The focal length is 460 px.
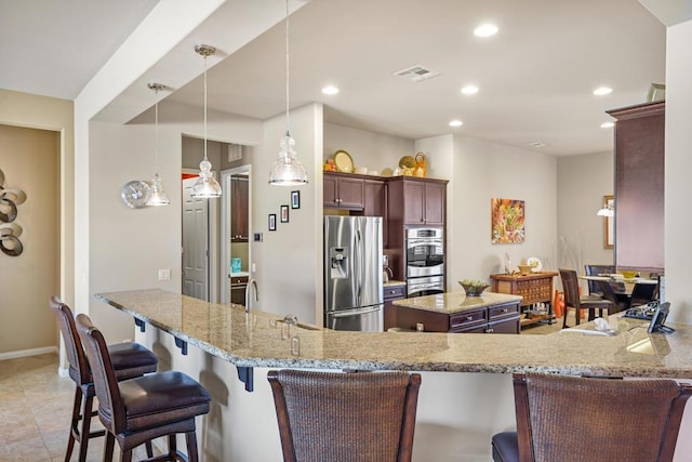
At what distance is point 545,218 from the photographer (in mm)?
8367

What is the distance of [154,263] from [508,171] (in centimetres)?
557

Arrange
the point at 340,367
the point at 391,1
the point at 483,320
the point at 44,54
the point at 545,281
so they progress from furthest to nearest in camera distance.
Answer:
1. the point at 545,281
2. the point at 483,320
3. the point at 44,54
4. the point at 391,1
5. the point at 340,367

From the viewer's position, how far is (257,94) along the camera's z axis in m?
4.54

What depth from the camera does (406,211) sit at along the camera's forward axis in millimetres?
5883

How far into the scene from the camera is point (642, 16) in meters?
2.98

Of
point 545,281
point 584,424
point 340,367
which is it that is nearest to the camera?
point 584,424

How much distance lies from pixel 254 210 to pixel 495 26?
12.0ft

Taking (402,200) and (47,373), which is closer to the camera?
(47,373)

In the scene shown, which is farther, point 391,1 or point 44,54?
point 44,54

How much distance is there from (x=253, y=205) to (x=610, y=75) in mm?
4065

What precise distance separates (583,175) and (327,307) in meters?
5.80

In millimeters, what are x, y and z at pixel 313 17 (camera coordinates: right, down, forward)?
(-211, -1366, 2941)

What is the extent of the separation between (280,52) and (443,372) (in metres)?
2.76

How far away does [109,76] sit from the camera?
141 inches

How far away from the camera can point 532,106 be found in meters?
5.10

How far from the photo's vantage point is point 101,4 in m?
2.73

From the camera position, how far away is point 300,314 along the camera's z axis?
5.07 meters

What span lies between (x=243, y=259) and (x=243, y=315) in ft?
16.0

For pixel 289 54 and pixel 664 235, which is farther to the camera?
pixel 289 54

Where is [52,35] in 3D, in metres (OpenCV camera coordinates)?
(-2.01, -1.34, 3.13)

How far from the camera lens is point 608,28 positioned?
10.3 feet

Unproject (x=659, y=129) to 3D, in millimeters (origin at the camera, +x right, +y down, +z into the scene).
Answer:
(1523, -495, 2232)
